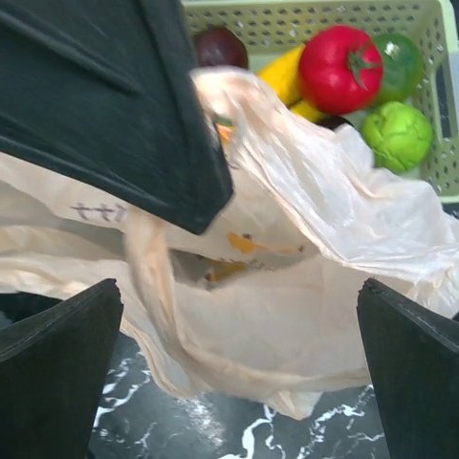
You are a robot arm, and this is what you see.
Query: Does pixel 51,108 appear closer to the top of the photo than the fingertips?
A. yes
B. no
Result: A.
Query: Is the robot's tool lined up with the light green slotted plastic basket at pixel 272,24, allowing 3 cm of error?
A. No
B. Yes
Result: A.
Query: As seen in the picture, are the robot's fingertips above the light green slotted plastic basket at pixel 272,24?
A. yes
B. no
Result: B.
